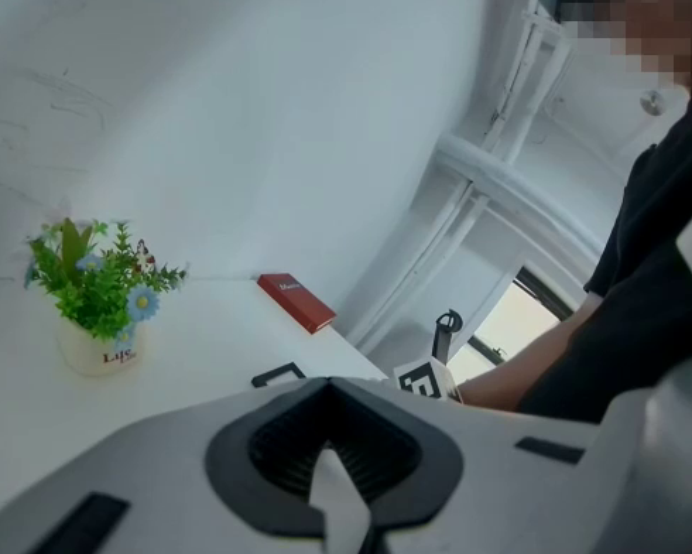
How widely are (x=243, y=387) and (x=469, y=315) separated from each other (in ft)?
6.46

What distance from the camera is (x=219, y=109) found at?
28.1cm

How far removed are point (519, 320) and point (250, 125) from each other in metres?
2.56

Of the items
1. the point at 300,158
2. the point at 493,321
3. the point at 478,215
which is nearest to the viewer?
the point at 300,158

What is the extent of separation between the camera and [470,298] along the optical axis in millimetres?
1785

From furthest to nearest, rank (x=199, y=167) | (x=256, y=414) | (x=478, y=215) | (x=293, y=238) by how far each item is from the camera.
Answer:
(x=478, y=215) → (x=293, y=238) → (x=199, y=167) → (x=256, y=414)

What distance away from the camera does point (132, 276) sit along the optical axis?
17.4 centimetres

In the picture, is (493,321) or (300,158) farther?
(493,321)

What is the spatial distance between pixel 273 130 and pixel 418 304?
1.76 metres

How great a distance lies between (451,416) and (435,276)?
1.91 meters

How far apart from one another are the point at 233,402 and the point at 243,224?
1.683 ft

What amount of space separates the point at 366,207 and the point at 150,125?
0.97 m

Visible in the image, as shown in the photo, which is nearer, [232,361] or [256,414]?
[256,414]

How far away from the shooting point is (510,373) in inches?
10.81

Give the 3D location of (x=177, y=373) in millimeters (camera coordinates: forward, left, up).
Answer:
(251, 253, -150)

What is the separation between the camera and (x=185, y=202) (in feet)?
1.11

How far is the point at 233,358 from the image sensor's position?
0.35 m

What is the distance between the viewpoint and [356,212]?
1.03 m

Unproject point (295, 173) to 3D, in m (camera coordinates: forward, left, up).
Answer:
(0.543, 0.135, 0.288)

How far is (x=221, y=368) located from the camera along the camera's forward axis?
31.6cm

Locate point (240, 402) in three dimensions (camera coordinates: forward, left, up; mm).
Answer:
(76, 43, -53)

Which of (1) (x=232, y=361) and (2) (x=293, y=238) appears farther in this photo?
(2) (x=293, y=238)

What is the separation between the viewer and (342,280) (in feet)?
5.07
